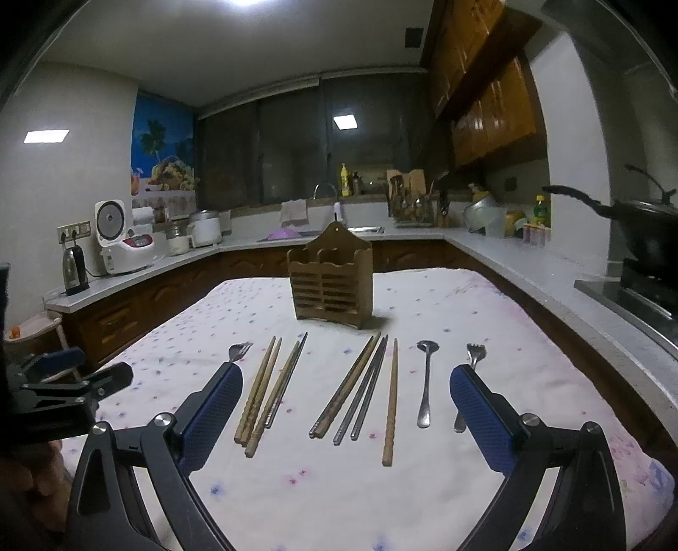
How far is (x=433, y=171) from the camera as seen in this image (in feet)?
6.13

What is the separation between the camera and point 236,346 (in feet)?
1.34

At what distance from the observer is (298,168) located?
2064 mm

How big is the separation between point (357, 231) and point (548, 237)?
1.25 m

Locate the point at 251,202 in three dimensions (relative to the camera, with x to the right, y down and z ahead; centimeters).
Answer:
(-85.7, -81.1, 219.8)

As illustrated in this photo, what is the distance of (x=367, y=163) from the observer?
1.96 m

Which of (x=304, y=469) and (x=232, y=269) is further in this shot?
(x=232, y=269)

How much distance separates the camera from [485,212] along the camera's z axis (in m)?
1.17

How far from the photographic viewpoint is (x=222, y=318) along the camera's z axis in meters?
0.53

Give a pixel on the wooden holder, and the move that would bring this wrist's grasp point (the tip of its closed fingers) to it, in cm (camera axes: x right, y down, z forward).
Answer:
[332,282], offset (-2.3, -5.1, 32.6)

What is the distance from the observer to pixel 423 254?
4.644 ft

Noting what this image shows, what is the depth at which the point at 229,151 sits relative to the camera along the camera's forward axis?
2.09 metres

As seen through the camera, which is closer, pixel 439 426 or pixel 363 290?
pixel 439 426

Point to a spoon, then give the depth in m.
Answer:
(425, 382), 0.298 m

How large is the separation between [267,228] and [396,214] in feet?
3.52

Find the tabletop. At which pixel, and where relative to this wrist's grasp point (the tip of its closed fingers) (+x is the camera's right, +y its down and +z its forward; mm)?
(339,500), offset (-5, 129, 28)

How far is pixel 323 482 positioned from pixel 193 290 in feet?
4.85

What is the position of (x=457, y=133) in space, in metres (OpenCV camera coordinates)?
(0.845, -1.178, 1.568)

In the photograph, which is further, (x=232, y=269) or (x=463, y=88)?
(x=232, y=269)

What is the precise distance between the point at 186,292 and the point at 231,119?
184.4 cm
